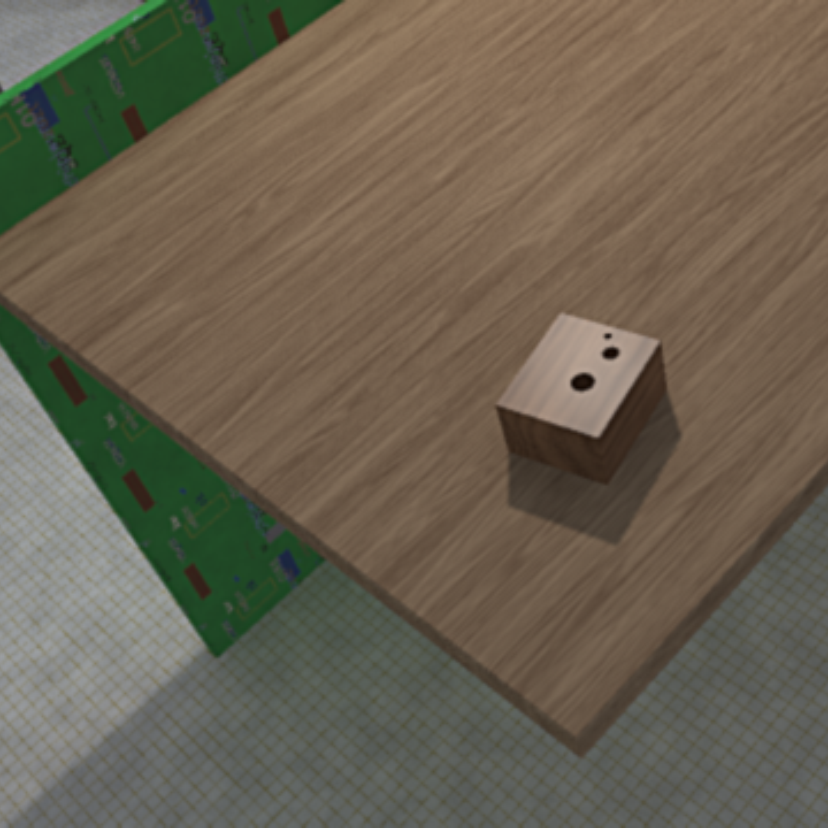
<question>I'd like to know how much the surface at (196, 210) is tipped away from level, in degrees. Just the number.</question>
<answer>0</answer>
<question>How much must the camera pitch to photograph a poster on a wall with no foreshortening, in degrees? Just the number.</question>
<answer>46</answer>
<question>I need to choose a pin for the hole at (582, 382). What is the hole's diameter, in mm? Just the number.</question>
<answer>20</answer>
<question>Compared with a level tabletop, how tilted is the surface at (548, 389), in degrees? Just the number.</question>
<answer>0</answer>
